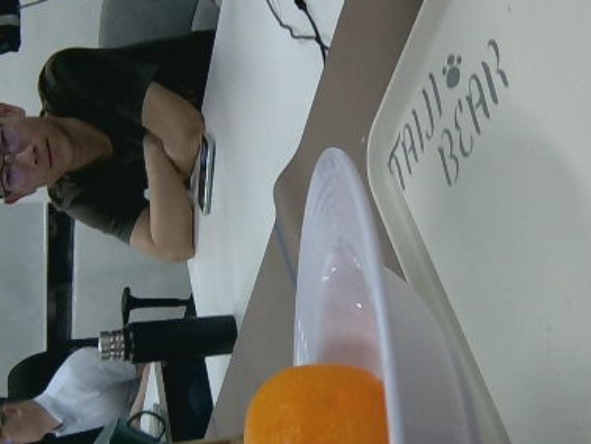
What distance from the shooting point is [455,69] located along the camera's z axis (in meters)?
0.404

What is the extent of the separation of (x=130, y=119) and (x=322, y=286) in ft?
4.093

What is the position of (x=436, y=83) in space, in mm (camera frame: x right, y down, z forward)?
(84, -82, 422)

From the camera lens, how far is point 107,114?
1507 millimetres

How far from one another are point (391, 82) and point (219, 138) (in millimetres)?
912

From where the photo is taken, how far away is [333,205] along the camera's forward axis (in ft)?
0.929

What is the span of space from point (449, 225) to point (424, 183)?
3.8 centimetres

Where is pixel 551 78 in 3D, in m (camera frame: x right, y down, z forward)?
(0.119, -0.067, 0.329)

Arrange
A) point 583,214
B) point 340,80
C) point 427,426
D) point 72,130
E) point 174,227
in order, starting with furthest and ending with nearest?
point 174,227
point 72,130
point 340,80
point 583,214
point 427,426

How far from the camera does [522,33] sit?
0.347m

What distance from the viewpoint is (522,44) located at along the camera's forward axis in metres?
0.347

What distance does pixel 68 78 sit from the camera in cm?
146.1

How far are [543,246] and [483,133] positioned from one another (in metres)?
0.075

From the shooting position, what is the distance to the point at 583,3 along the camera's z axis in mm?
307

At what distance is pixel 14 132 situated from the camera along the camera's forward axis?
1335 millimetres

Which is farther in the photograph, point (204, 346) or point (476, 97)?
point (204, 346)

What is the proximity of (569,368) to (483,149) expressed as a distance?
123 mm

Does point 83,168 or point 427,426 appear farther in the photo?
point 83,168

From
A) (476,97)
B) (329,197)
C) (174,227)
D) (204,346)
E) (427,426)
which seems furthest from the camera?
(174,227)

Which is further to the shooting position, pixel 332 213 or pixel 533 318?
pixel 533 318

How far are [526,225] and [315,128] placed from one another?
28.4 centimetres

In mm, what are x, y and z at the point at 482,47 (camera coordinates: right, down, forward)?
(100, -93, 379)

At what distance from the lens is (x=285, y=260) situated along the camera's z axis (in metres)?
0.702
